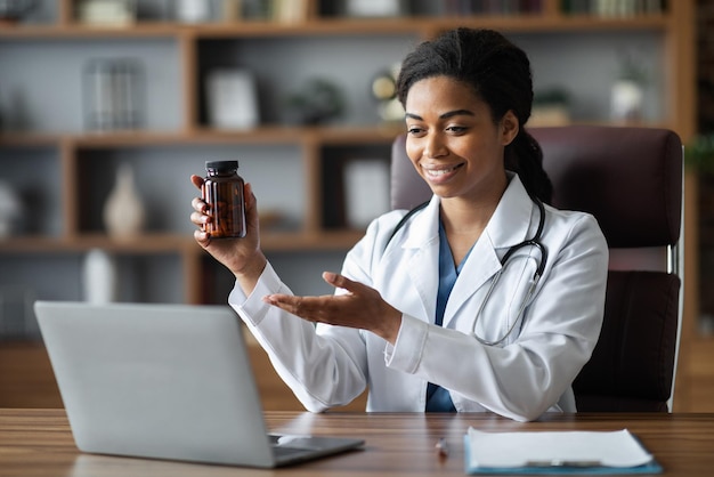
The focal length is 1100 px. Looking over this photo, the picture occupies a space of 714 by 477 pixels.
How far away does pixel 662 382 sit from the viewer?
2.10m

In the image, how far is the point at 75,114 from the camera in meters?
4.59

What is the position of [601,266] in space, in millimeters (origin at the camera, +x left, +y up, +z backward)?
(-429, -49, -1934)

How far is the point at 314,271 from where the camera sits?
4.59 meters

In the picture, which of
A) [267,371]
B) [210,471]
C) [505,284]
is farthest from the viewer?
[267,371]

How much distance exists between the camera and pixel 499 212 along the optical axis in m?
2.05

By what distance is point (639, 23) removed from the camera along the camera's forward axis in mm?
4250

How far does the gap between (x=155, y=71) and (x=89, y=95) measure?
0.29 meters

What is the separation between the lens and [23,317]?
4598mm

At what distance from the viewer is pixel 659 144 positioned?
2.12m

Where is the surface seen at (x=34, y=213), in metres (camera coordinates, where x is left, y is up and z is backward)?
(1.35, 0.10, -4.62)

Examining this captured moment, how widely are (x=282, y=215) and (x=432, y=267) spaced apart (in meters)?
2.52

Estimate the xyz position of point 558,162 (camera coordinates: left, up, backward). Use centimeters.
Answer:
(-40, 15, -220)

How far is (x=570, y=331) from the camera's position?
1.83 meters

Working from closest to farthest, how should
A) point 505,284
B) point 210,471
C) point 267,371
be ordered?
point 210,471 → point 505,284 → point 267,371

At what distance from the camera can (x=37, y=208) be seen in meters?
4.62

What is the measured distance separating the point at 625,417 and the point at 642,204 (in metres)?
0.57

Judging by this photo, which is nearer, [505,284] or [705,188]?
[505,284]

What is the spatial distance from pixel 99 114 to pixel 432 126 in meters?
2.75

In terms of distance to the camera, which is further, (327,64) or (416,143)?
(327,64)

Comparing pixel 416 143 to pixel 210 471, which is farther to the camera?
pixel 416 143

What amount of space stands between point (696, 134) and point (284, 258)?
1.73 metres

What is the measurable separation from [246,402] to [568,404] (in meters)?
0.80
